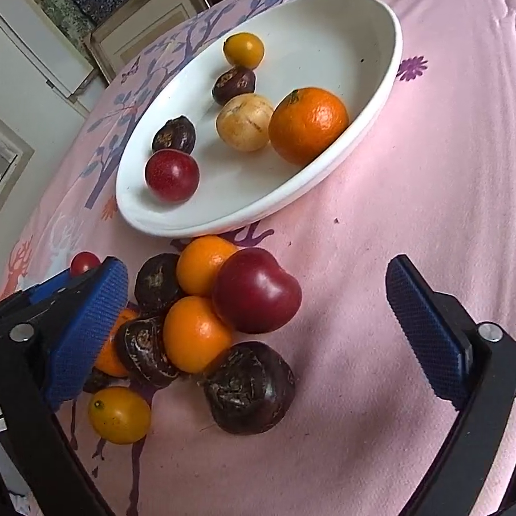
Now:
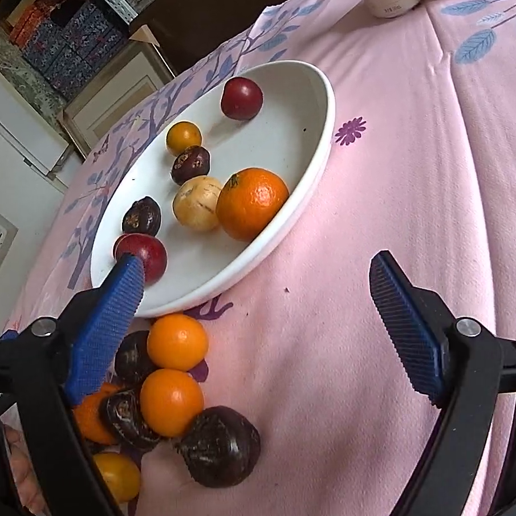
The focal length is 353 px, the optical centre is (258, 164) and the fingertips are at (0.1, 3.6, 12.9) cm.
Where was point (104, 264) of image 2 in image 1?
[131, 182]
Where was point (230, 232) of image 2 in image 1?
[281, 152]
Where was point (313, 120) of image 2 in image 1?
[373, 51]
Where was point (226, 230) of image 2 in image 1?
[277, 149]
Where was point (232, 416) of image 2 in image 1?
[268, 354]
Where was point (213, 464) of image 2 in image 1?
[244, 407]
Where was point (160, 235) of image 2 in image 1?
[195, 155]
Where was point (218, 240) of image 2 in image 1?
[262, 162]
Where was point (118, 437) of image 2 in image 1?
[133, 370]
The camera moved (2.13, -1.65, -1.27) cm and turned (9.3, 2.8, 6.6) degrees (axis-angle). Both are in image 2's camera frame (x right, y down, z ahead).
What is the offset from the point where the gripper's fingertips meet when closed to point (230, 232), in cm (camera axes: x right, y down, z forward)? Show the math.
Same point in image 1: (281, 152)
Lens distortion: small
With the camera's turn undone = (281, 152) rotated by (-9.3, -2.8, -6.6) degrees = (266, 208)
Disparity in x = 266 − 230 = 36 px
Pixels from centre = 266 − 258 = 8 px
Depth = (focal length × move right − pixels from centre × move ahead) ÷ disparity = (353 × 2.13 − 8 × (-1.27)) ÷ 36 = (751.89 − (-10.16)) ÷ 36 = 762.05 ÷ 36 = 21.2 cm
Right of the camera = (x − centre x) × depth ÷ focal length = (230 − 258) × 21.2 ÷ 353 = -1.7 cm
Down from the camera = (y − centre y) × depth ÷ focal length = (232 − 164) × 21.2 ÷ 353 = 4.1 cm
From the fingertips = (right, down, depth) − fingertips = (-1.7, 4.1, 21.2) − (0.1, 3.6, 12.9) = (-1.8, 0.5, 8.3) cm
Between the fingers? no
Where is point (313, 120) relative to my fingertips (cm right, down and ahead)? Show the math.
Same point in image 1: (373, 51)
Lens distortion: too large to triangulate
Estimated depth ≈ 26.3 cm
Right of the camera ≈ 4.2 cm
Down from the camera ≈ -3.4 cm
From the fingertips = (right, down, depth) − fingertips = (4.2, -3.4, 26.3) − (0.1, 3.6, 12.9) = (4.1, -7.0, 13.4) cm
Between the fingers? no
